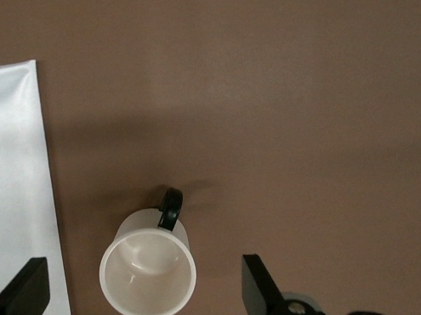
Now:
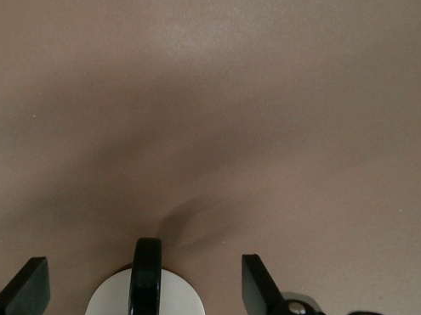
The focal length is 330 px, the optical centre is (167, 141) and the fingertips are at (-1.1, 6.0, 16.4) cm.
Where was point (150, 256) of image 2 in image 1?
[174, 202]
